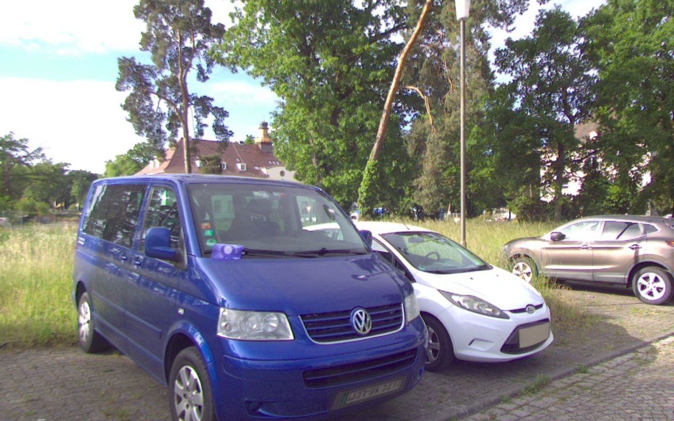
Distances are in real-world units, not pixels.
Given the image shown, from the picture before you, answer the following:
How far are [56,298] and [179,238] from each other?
13.9 feet

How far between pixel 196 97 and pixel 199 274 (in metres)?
47.8

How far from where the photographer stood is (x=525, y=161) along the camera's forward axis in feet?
136

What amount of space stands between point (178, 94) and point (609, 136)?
122 feet

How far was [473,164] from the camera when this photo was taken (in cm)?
6653

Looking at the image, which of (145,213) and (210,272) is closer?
(210,272)

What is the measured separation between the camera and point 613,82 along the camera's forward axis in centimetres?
3721

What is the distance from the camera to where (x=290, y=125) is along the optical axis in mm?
38056

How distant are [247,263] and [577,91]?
44062 mm

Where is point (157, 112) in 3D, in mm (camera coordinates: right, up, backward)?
(-16079, 8431, -47801)

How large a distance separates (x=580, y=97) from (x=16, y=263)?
43168mm

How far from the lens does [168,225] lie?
13.0 feet

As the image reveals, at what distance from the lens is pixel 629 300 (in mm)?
9746

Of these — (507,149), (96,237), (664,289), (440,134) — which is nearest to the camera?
(96,237)

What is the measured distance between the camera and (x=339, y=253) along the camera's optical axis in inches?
168

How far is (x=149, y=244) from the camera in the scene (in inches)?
154

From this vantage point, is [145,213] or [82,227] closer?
[145,213]

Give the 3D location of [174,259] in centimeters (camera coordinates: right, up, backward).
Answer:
(-120, -35, -397)

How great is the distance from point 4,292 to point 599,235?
1033 centimetres

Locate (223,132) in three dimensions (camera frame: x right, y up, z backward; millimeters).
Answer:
(-10372, 6911, -48807)

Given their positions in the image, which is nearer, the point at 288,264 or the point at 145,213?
the point at 288,264

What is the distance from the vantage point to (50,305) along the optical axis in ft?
23.2

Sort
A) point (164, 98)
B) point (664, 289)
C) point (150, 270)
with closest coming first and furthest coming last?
point (150, 270) < point (664, 289) < point (164, 98)
